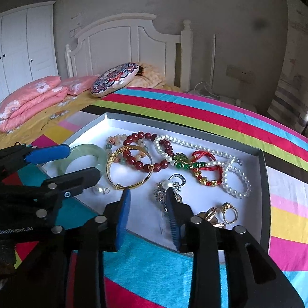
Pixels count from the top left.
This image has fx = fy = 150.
Is point (179, 93) farther from the camera than point (62, 90), or is it the other way around?
Answer:
Point (62, 90)
In this picture, how far from the camera is the shallow white tray at (262, 179)?
Answer:
Approx. 148 mm
The round cushion at (114, 78) — depth?
Answer:
Approx. 783 mm
At what distance from the camera does point (142, 206) appear?
Answer:
Approx. 154 mm
How far does point (166, 281) lie from the point of view of this shot?
Answer:
Approx. 93 mm
How much more distant from the viewpoint is point (93, 86) than point (254, 209)?
Answer:
Approx. 735 mm
Need depth of point (26, 192) from the camera.
Answer:
Approx. 69 mm
